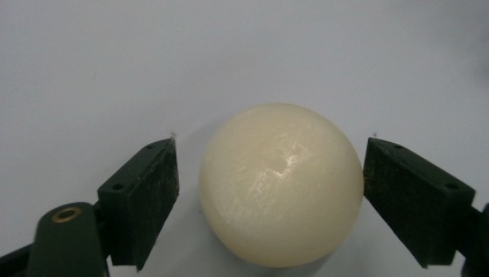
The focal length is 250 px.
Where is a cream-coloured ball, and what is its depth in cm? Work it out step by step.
Position in the image: (280, 177)
Endpoints: (200, 185), (362, 185)
Apparent span = 362 − 200 = 162 px
Physical span ≈ 6.3 cm
Depth = focal length × physical span ÷ apparent span = 250 × 6.3 ÷ 162 = 9.7 cm
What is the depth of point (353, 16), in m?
0.189
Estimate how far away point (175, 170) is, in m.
0.095
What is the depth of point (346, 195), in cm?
9.5
